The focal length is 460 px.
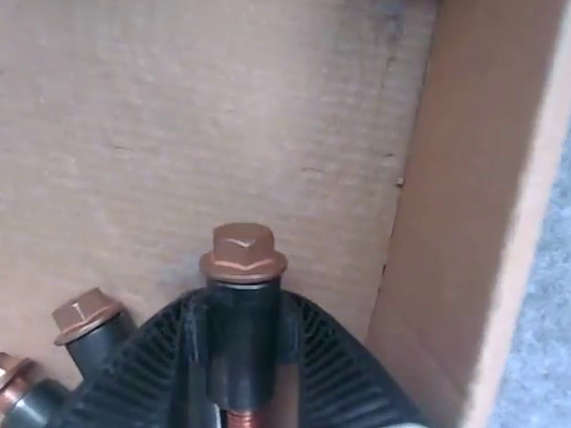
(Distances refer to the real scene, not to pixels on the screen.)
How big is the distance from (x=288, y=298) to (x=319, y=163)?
47 millimetres

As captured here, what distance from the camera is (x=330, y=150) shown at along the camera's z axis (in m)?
0.146

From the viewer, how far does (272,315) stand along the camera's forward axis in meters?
0.117

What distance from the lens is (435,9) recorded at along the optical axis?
0.141m

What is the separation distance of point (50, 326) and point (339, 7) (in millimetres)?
140

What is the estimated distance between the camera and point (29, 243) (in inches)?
6.07

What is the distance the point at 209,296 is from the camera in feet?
0.383

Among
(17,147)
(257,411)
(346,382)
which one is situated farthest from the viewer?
(17,147)

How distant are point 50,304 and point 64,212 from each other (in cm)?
3.1

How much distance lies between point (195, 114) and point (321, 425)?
0.102 metres

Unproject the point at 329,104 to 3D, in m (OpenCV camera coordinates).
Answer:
(0.014, -0.035, 0.145)

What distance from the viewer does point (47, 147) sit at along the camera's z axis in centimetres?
15.2

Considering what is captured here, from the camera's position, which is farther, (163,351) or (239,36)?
(239,36)

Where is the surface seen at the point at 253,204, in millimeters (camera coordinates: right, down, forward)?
(-10, -3, 149)

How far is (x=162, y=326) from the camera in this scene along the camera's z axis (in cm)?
10.9

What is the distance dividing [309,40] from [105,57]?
0.065 m

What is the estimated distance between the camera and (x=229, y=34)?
14.5 cm

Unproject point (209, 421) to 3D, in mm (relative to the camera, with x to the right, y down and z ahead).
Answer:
(-21, 58, 128)

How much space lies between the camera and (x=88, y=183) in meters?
0.152

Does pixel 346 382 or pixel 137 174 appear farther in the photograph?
pixel 137 174

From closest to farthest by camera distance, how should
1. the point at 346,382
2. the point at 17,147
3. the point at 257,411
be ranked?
1. the point at 346,382
2. the point at 257,411
3. the point at 17,147

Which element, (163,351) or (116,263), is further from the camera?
(116,263)
